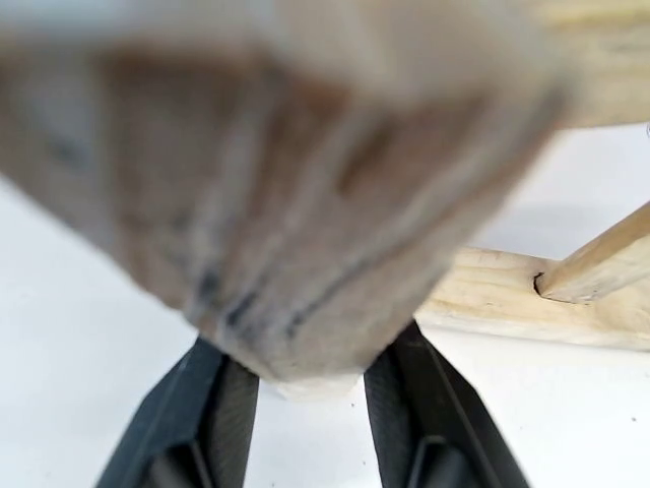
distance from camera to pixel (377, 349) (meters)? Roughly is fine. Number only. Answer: 0.07
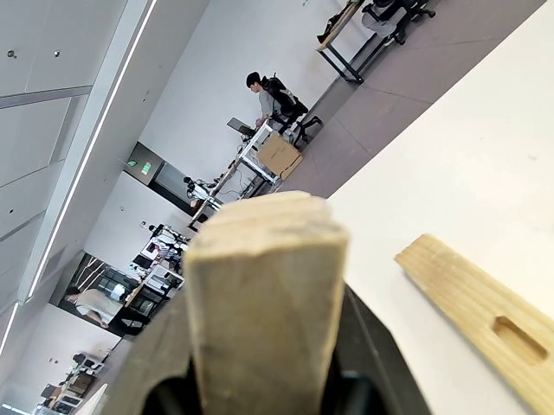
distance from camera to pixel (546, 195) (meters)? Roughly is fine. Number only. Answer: 0.19
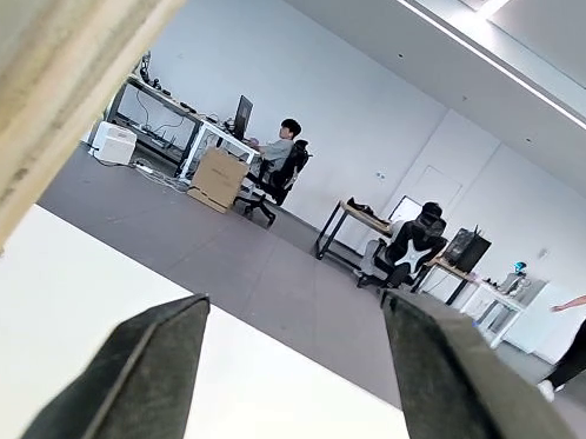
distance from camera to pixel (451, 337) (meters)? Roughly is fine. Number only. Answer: 0.06
